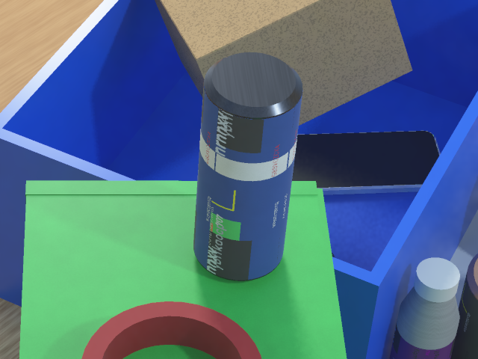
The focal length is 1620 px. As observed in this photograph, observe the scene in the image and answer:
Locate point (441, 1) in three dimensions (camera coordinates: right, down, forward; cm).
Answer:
(17.3, -15.2, 138.5)

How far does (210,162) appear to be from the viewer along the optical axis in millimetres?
884

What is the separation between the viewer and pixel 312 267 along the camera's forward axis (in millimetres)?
953

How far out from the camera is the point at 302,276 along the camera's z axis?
0.947 m

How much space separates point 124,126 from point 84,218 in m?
0.395

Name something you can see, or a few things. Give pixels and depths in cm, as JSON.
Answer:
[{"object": "bottle", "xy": [429, 313], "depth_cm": 111.8}, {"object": "phone", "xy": [365, 161], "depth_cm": 137.3}]

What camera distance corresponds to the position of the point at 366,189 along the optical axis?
135.1 centimetres

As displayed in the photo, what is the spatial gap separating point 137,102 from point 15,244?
21.9cm

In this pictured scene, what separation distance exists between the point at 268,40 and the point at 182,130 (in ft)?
0.775

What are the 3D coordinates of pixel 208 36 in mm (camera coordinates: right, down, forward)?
(-22, -104, 1186)

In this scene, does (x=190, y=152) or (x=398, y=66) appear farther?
(x=190, y=152)

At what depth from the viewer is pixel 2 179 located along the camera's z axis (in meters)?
1.159

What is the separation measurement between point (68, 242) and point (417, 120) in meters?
0.546

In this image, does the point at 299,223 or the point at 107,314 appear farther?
the point at 299,223

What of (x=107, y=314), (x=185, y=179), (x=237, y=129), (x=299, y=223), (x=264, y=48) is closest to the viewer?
(x=237, y=129)

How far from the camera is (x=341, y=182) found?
4.436ft

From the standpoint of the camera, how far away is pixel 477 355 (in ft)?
3.827

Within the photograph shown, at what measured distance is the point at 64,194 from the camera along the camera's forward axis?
98.3 cm
